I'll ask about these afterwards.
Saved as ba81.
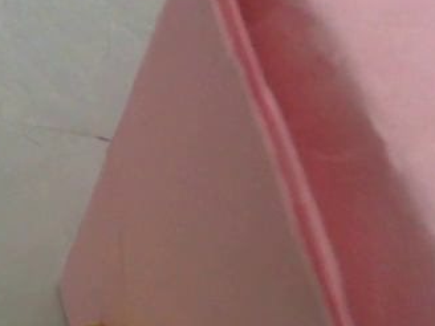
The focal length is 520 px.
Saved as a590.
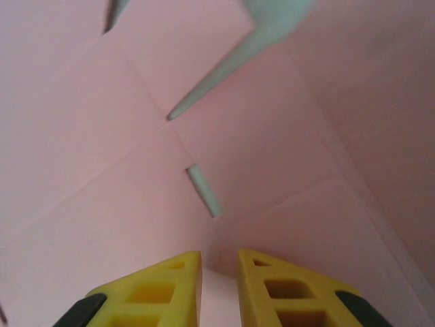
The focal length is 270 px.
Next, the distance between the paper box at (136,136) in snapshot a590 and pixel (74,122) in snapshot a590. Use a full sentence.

The direct distance between the paper box at (136,136) in snapshot a590 and pixel (74,122) in snapshot a590 works out to 1.3 inches.

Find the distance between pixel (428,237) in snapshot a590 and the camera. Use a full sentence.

The distance between the lens and pixel (428,237) in snapshot a590 is 2.8 inches.

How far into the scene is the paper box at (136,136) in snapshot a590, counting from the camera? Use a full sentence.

The distance from the camera to the paper box at (136,136) in snapshot a590 is 4.0 inches.

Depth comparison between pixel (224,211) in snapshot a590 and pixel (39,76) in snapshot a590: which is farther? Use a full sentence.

Of pixel (224,211) in snapshot a590 and pixel (39,76) in snapshot a590, the one farther from the camera is pixel (39,76) in snapshot a590.

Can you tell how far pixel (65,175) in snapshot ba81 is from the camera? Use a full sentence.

The distance between the lens and pixel (65,175) in snapshot ba81 is 5.1 inches.

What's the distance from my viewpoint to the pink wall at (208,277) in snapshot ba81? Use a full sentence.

Measured from the camera, the pink wall at (208,277) in snapshot ba81 is 2.4 inches away.

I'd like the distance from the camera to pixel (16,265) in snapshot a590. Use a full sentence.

Seen from the camera, pixel (16,265) in snapshot a590 lies at a depth of 5.5 inches.

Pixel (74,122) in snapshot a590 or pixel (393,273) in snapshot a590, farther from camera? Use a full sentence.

Checking pixel (74,122) in snapshot a590 against pixel (393,273) in snapshot a590, the farther from the camera turns out to be pixel (74,122) in snapshot a590.

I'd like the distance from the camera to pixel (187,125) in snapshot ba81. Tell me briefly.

Pixel (187,125) in snapshot ba81 sits 2.4 inches from the camera.

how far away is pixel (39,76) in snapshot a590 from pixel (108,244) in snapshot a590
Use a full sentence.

Pixel (39,76) in snapshot a590 lies at a distance from pixel (108,244) in snapshot a590 of about 3.1 inches.

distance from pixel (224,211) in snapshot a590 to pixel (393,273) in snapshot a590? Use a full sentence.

The vector from pixel (224,211) in snapshot a590 to pixel (393,273) in snapshot a590 has a length of 2.1 inches.

